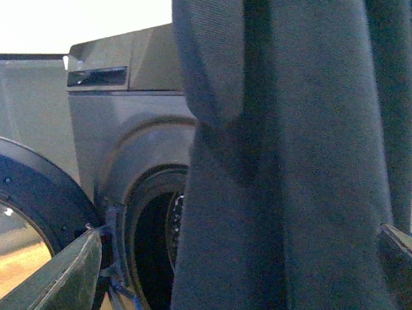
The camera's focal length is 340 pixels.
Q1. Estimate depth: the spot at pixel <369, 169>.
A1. 6.3in

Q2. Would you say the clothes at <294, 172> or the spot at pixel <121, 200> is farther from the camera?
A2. the spot at pixel <121, 200>

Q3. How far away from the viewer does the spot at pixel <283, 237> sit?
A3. 6.8in

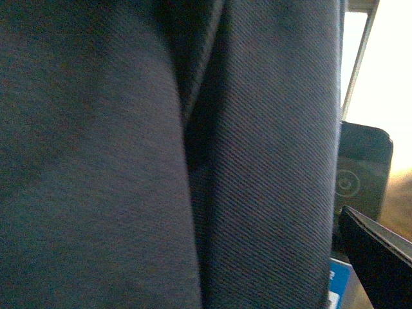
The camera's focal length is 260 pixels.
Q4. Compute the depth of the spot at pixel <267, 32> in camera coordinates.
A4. 2.5in

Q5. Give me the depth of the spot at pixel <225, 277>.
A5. 2.6in

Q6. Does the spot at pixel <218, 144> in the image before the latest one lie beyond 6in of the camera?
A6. yes

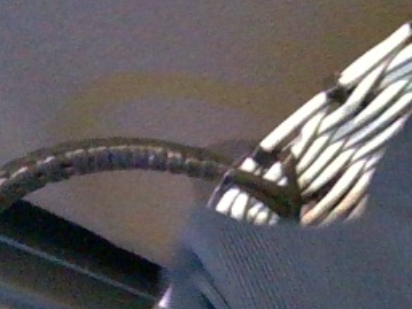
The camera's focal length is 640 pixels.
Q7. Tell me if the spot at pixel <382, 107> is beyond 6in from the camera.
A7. yes

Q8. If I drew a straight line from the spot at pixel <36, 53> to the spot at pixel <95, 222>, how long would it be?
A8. 4.5in

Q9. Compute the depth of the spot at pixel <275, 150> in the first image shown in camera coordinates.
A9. 7.1in

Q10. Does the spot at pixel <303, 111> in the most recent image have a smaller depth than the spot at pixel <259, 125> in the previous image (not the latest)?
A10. no

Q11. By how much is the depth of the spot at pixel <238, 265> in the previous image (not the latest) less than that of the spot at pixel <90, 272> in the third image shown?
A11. 11.9in

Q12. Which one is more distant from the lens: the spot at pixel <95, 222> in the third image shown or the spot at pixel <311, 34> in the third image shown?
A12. the spot at pixel <95, 222> in the third image shown

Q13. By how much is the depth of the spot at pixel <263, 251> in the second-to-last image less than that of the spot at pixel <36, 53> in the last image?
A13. 7.5in

